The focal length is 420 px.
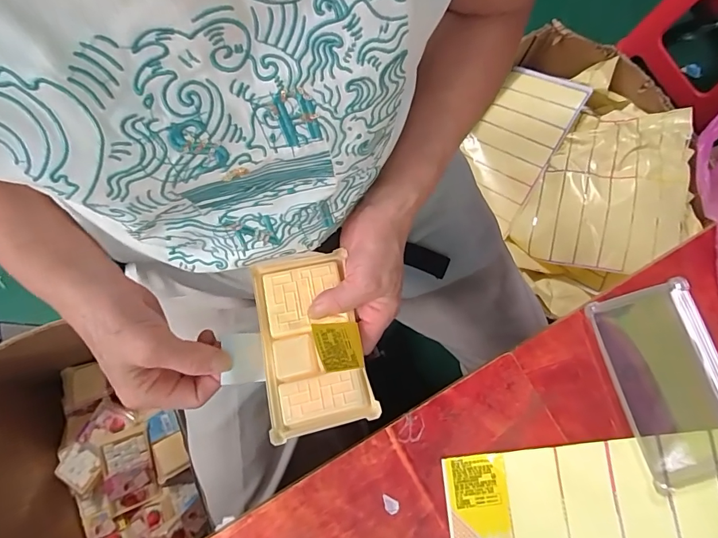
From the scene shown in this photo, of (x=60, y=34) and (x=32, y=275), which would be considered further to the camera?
(x=32, y=275)

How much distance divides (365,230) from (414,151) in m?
0.07

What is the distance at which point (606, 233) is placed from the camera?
28.89 inches

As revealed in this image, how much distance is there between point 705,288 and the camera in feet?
1.10

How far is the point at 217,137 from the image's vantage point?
21.4cm

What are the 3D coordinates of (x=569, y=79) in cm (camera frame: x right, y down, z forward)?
(42.3, -38.1, 82.9)

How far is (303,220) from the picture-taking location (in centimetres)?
29.8

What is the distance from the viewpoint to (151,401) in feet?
0.97

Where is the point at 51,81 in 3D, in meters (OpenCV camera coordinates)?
(-0.117, -0.072, 0.169)

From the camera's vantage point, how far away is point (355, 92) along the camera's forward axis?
0.21m

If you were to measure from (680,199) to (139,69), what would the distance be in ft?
2.83

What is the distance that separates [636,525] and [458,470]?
0.440 feet

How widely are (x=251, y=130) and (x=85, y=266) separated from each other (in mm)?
163

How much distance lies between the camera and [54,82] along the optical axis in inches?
6.66

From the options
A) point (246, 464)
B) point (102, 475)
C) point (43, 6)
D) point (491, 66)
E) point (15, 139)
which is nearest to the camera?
point (43, 6)

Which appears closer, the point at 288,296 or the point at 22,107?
the point at 22,107

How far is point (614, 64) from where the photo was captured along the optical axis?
0.81 meters

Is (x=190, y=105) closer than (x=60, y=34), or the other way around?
(x=60, y=34)

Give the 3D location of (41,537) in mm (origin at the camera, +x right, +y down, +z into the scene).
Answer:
(-471, 400, 658)

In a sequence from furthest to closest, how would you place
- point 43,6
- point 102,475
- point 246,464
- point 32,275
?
point 102,475 > point 246,464 > point 32,275 > point 43,6

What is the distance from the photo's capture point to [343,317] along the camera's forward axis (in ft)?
1.12

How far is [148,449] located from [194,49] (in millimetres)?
742

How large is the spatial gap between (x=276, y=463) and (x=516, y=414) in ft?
0.99
